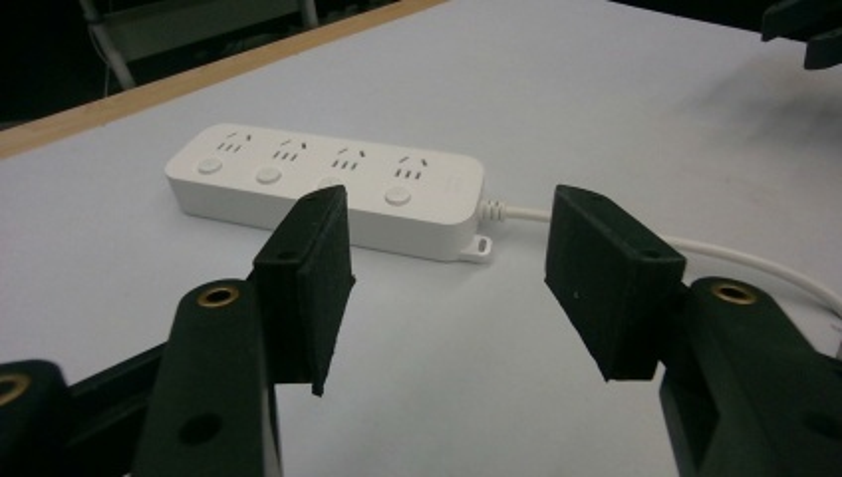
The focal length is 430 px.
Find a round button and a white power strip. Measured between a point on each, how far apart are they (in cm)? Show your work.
Round button: at (398, 195), depth ≈ 25.2 cm
White power strip: at (247, 167), depth ≈ 27.6 cm
Offset in the image plane ≈ 10.0 cm
Depth offset = 27.6 - 25.2 = 2.4 cm
Total distance = √(offset in the image plane² + depth offset²) = √(10.0² + 2.4²) = 10.3 cm
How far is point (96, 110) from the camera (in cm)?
43.2
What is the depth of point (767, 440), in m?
0.048
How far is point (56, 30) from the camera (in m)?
1.354
